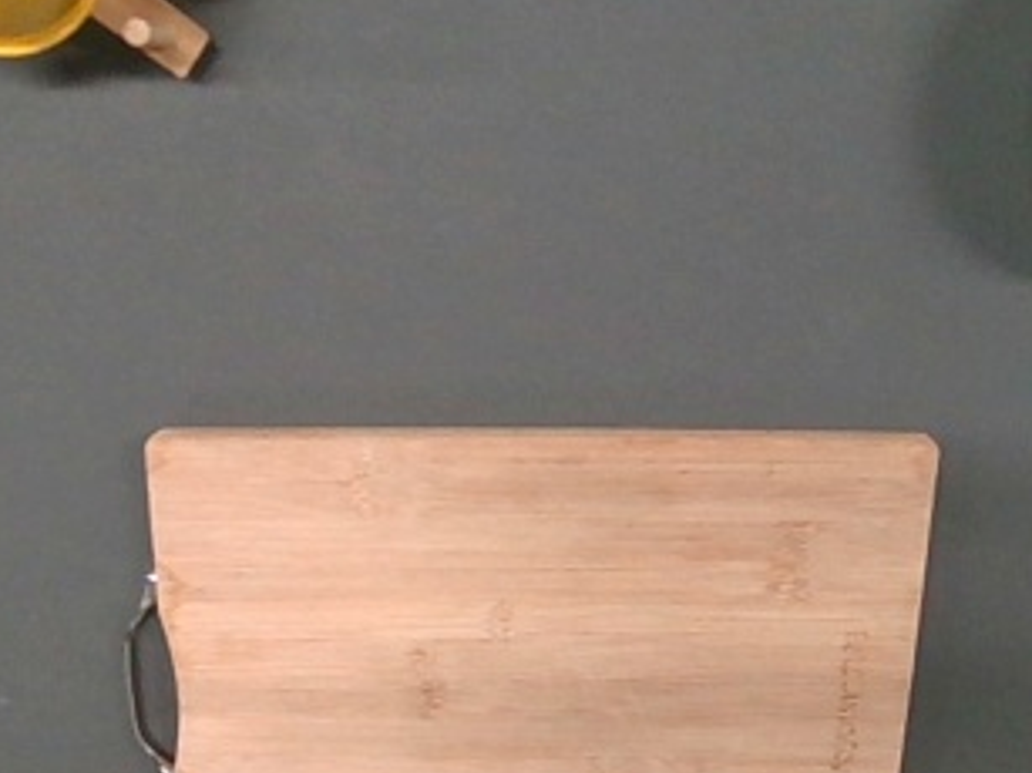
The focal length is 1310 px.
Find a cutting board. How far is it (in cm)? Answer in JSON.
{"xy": [546, 677], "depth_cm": 57.8}
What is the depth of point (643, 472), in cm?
54.5
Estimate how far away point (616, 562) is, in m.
0.558
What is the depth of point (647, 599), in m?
0.563
